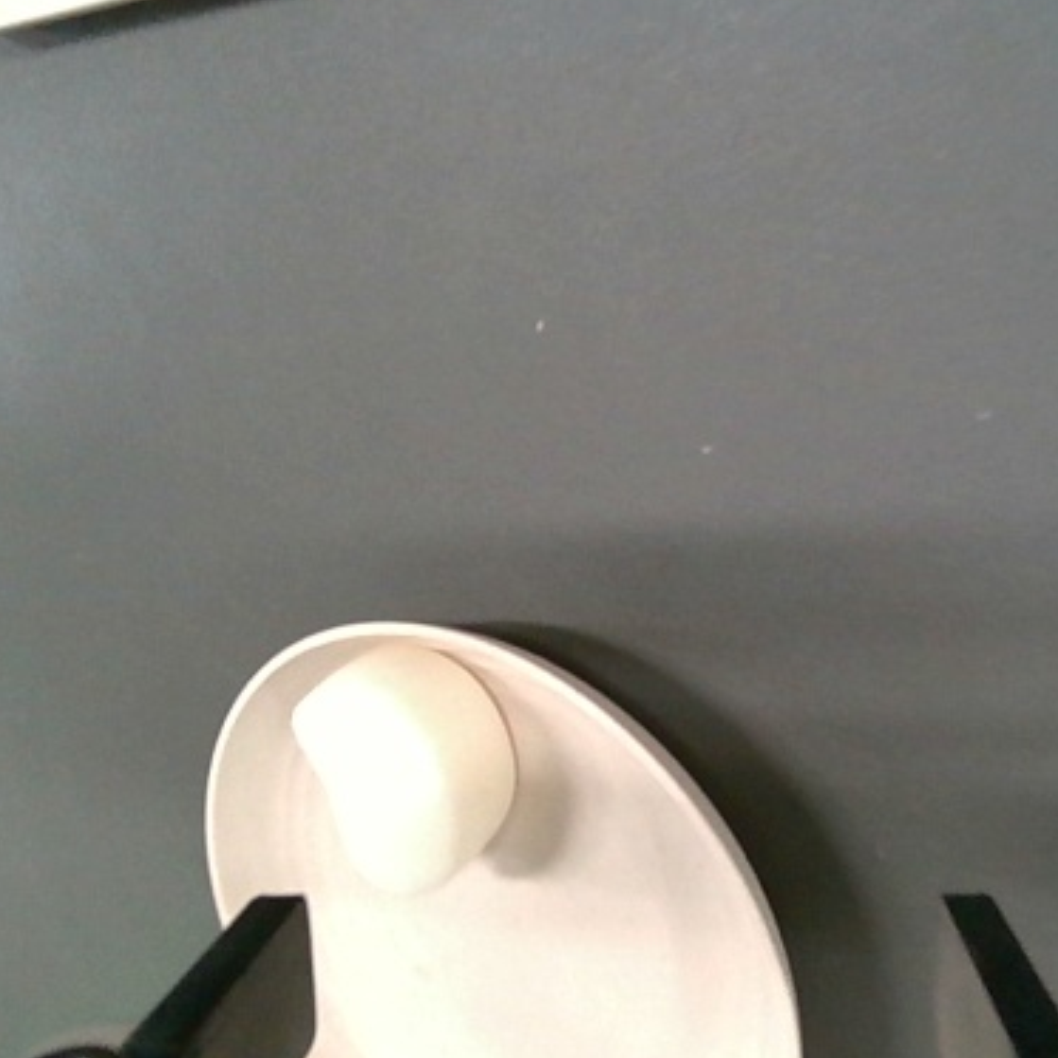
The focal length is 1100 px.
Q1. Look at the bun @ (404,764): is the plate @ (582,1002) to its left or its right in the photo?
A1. right

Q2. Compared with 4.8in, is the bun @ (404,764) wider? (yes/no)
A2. no

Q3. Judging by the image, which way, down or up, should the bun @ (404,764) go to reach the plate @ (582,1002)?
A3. down

